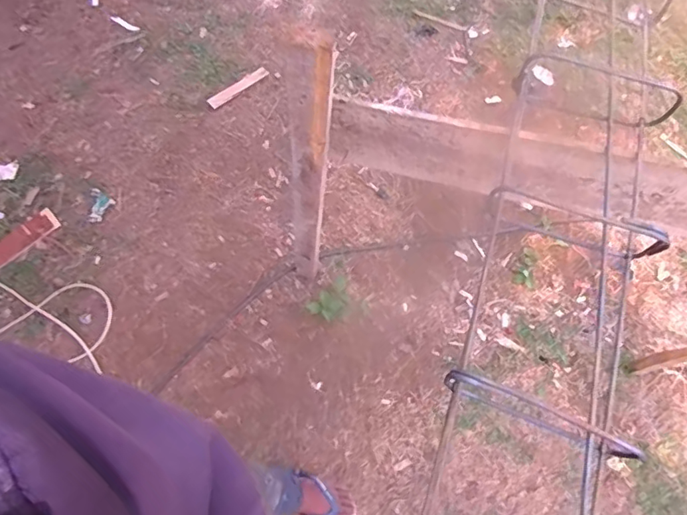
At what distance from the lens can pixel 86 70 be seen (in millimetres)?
1893

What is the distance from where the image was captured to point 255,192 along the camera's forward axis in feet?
5.378

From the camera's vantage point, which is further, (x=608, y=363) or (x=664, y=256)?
(x=664, y=256)

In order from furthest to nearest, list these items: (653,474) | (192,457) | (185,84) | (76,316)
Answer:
(185,84), (76,316), (653,474), (192,457)

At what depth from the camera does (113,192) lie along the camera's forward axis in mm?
1662

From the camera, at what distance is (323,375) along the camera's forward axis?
140.3 cm

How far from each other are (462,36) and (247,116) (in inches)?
34.74

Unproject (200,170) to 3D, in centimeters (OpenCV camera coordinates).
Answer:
(-46.3, -28.3, 167.1)

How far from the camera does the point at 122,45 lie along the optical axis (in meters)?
1.928

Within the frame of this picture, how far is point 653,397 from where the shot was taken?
1.421 meters

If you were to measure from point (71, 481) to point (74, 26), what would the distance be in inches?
86.84

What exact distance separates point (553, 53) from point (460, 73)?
1.165ft

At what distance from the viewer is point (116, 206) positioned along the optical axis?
5.413 feet

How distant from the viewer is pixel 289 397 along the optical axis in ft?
4.555

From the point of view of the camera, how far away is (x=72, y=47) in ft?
6.365

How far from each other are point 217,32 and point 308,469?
1568 millimetres

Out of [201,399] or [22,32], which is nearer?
[201,399]

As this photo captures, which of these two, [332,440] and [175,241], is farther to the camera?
[175,241]

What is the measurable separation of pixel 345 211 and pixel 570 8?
128.8 cm

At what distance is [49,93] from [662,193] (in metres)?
1.969

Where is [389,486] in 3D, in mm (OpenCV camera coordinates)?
(119, 591, 1317)

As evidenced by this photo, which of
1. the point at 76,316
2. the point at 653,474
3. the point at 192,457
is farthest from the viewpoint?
the point at 76,316

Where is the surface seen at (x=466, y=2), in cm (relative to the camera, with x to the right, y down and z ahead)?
(49.2, -101.2, 202.6)
